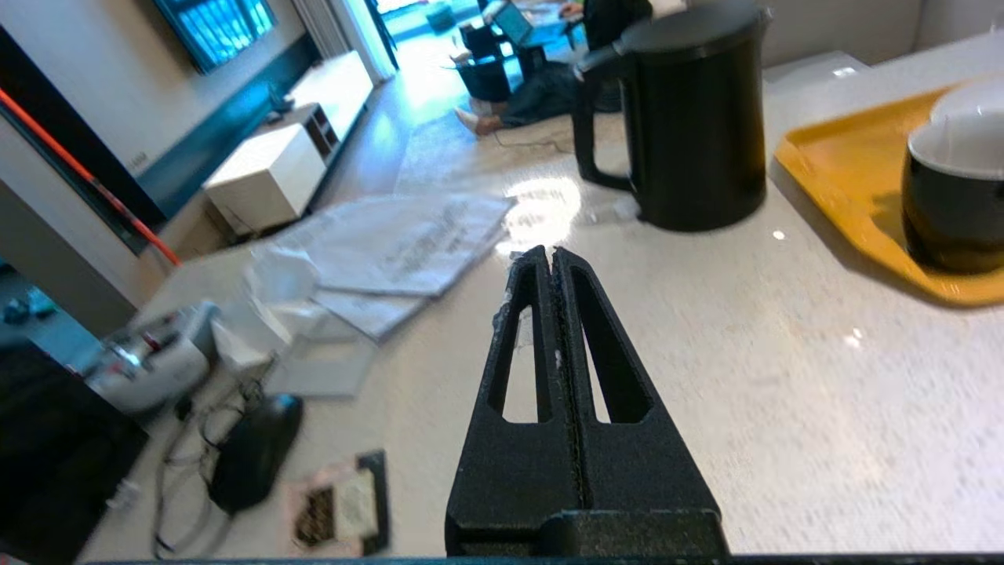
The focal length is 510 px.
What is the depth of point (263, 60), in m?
3.577
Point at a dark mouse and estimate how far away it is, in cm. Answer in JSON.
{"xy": [256, 448], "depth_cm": 45.7}
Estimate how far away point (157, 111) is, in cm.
249.8
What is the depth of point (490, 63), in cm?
298.1
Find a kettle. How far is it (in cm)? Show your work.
Position in the image: (690, 118)
Opposite edges: (572, 112), (763, 117)
Size in pixels = √((763 - 572)² + (117 - 112)²) = 191 px
Real size ≈ 17.4 cm
Depth = focal length × real size / size in pixels = 510 × 17.4 / 191 = 46.5 cm
